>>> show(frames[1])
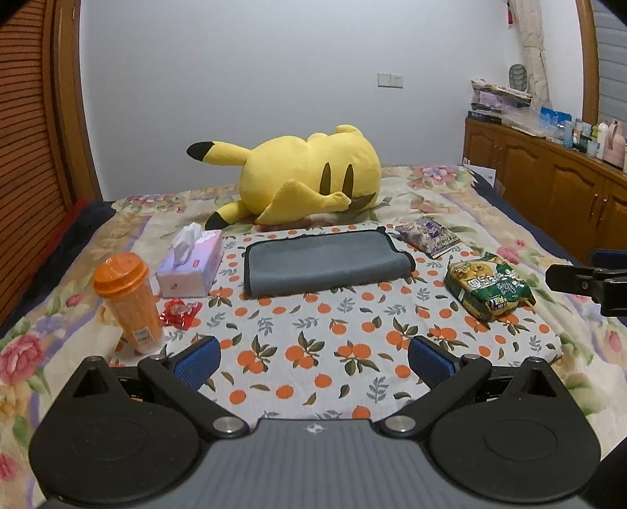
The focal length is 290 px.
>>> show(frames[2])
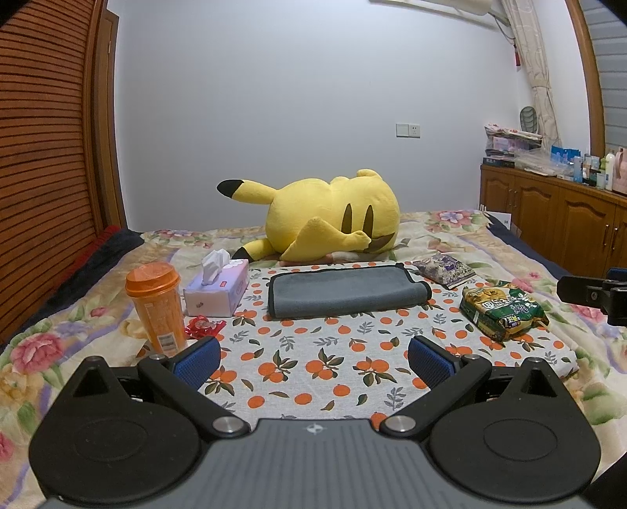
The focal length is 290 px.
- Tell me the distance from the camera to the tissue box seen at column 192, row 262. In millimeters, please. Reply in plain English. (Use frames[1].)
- Maybe 473 millimeters.
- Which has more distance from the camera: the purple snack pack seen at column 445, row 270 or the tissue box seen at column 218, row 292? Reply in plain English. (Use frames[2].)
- The purple snack pack is the farther one.
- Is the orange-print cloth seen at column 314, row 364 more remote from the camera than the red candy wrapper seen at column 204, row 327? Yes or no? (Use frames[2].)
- No
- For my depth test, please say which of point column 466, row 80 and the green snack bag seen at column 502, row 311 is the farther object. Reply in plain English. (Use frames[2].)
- Farther: point column 466, row 80
